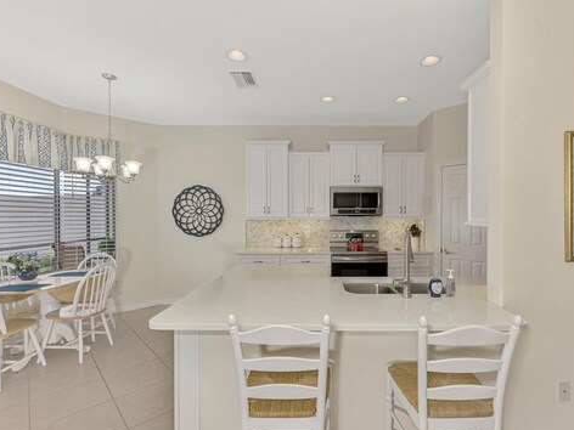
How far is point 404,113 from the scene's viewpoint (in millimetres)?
4512

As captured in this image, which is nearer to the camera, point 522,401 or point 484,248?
point 522,401

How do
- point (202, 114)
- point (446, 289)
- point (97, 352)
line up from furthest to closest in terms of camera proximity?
point (202, 114), point (97, 352), point (446, 289)

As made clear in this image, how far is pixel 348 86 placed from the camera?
3.62 meters

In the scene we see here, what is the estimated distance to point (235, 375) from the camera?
1916mm

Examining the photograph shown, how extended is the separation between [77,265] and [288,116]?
3.58 meters

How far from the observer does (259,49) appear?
2854 mm

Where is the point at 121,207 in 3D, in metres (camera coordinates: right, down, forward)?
(-2.44, -0.12, 5.19)

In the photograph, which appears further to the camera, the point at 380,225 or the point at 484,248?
the point at 380,225

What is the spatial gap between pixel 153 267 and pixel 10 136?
7.90 ft

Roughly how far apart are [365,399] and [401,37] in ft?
8.61

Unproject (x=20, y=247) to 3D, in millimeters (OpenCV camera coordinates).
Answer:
(-3073, 379, 4166)

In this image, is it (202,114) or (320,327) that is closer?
(320,327)

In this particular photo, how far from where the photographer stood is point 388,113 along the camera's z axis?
4.52m

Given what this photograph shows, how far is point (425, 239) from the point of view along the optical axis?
15.4 feet

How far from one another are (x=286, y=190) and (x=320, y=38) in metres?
2.57

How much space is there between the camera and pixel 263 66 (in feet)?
10.4

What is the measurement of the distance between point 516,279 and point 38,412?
345 centimetres

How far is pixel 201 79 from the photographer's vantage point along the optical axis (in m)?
3.56

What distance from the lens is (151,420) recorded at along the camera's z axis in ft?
8.04

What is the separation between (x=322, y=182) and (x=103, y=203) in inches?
127

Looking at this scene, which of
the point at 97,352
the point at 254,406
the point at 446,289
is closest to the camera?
the point at 254,406

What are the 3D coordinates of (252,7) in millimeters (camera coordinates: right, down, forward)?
(-222, -1418, 2287)
